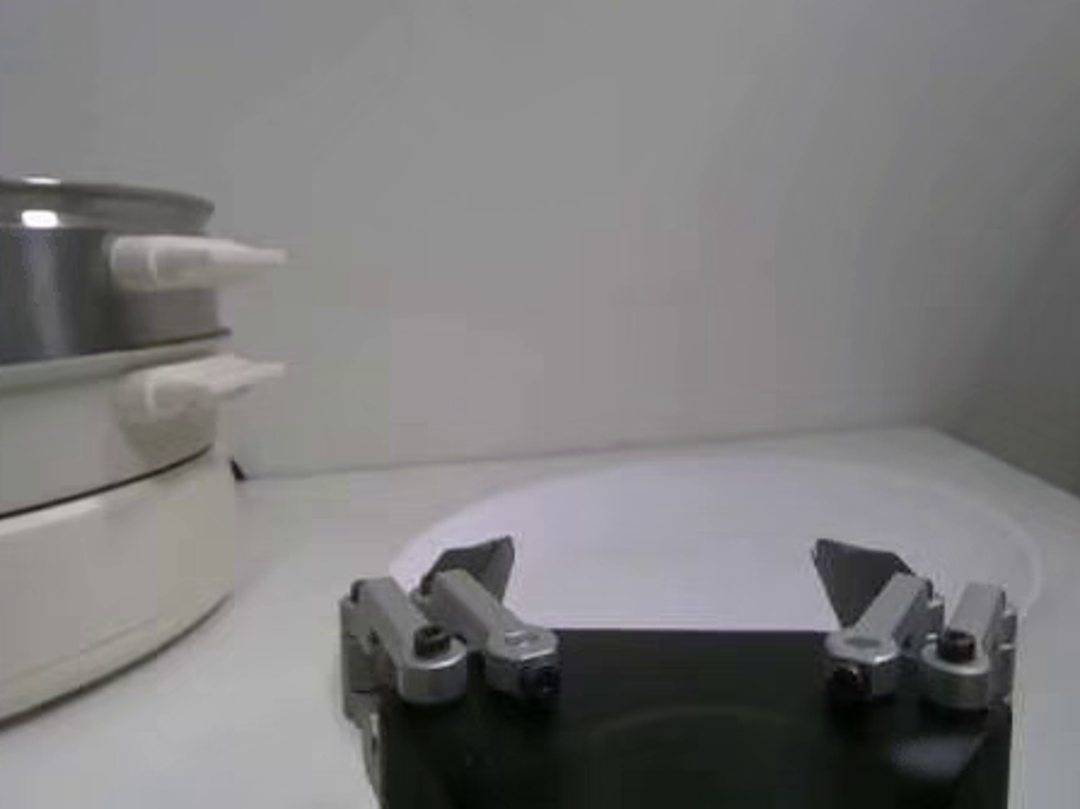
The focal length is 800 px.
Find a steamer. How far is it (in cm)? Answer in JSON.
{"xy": [15, 406], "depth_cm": 31.6}
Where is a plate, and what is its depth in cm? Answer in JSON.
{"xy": [718, 537], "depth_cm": 47.9}
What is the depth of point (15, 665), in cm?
31.8
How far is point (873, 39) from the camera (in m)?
0.706
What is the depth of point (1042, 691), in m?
0.302
